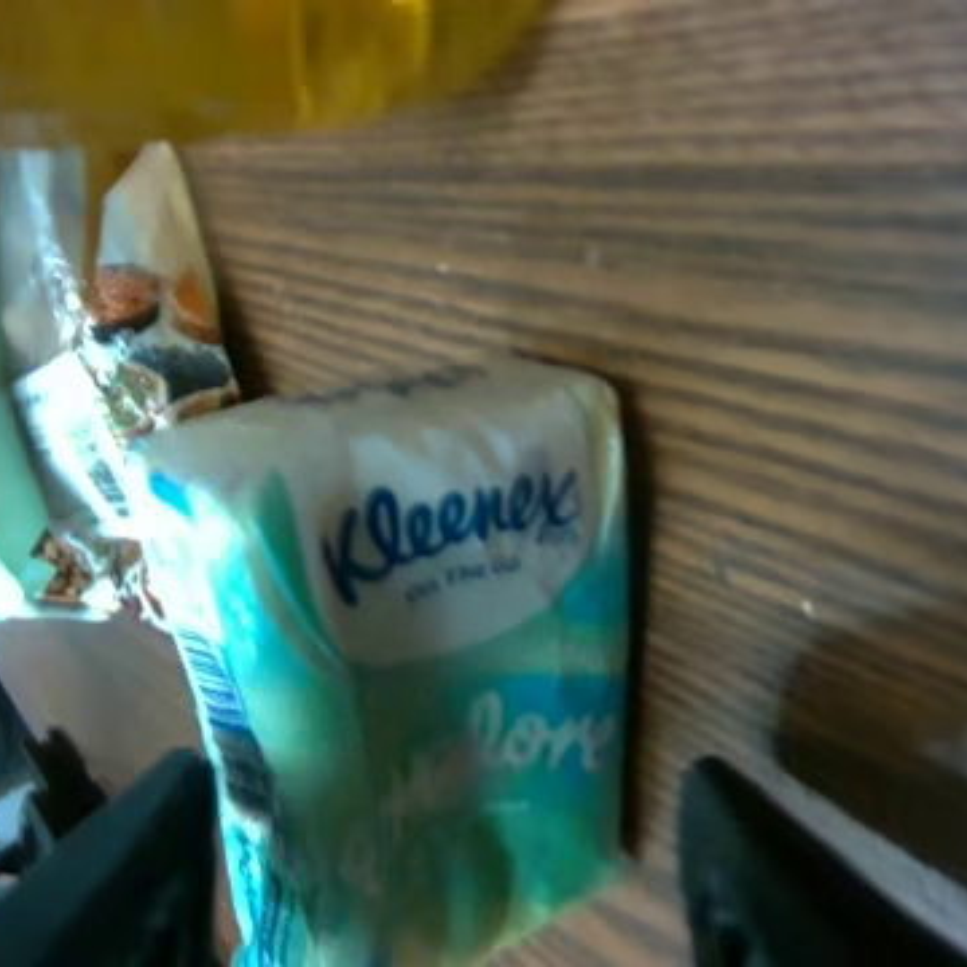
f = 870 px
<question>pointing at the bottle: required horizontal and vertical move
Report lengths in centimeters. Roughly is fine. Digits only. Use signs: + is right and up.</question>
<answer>-3, +7</answer>
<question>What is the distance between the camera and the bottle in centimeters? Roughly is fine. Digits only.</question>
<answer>9</answer>
